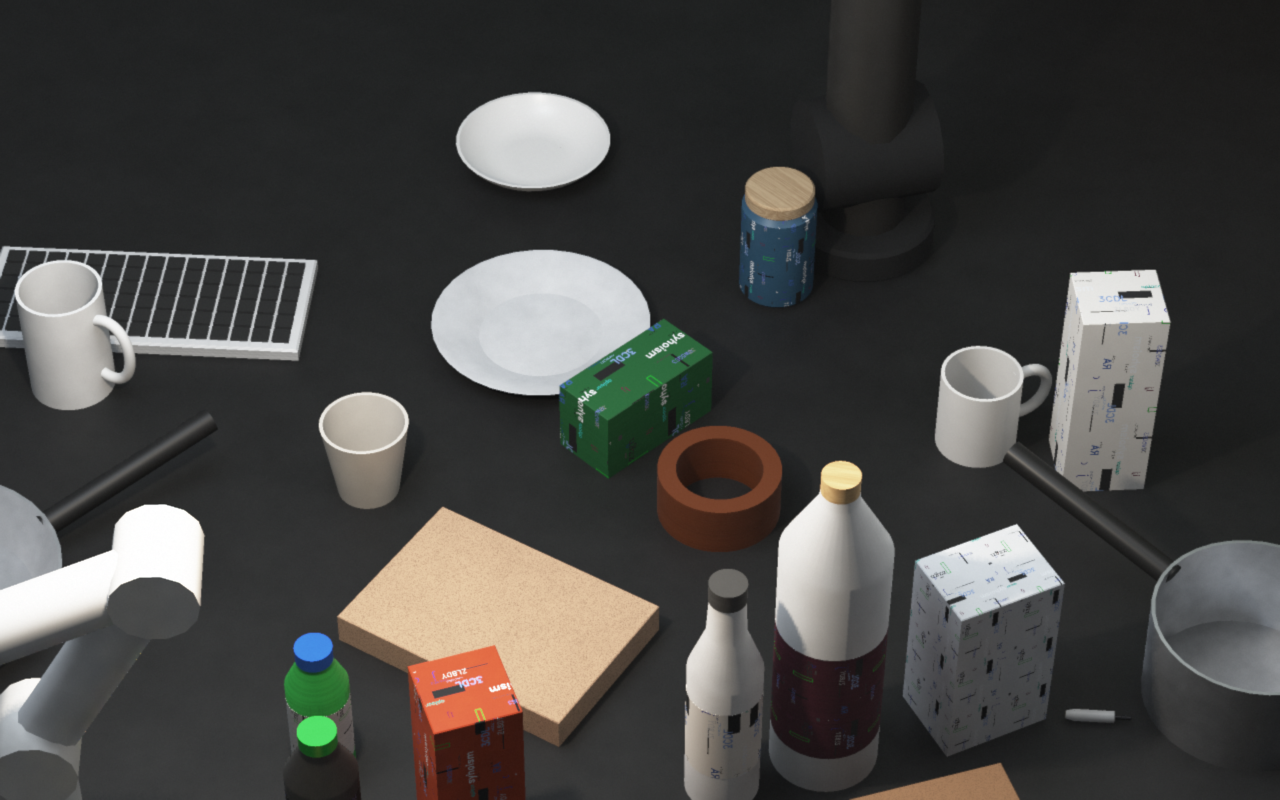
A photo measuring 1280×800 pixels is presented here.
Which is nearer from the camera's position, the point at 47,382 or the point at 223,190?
the point at 47,382

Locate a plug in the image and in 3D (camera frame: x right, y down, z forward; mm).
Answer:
(1094, 716), at (370, 258, 2539)

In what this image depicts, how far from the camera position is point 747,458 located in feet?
8.932

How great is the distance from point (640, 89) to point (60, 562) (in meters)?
0.864

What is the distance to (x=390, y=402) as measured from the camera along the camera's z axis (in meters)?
2.710

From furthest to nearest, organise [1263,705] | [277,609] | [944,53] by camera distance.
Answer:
[944,53]
[277,609]
[1263,705]

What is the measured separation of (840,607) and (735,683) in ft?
0.342

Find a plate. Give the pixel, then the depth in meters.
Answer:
[535,319], 2.899 meters

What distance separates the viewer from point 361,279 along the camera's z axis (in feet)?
9.664

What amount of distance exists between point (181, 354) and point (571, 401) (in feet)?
1.270

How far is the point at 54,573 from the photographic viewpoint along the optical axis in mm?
2193

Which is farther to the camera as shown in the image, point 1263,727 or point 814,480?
point 814,480

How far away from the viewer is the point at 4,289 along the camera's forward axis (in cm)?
290.7

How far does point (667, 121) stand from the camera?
123.02 inches

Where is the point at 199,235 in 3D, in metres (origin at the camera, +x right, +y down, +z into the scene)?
(-0.423, -0.158, 2.992)

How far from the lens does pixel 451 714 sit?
230.1 cm

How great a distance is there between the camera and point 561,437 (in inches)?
109.23

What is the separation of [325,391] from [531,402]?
18.8 cm

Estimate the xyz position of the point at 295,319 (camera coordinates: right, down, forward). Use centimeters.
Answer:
(-31.9, -7.4, 288.2)
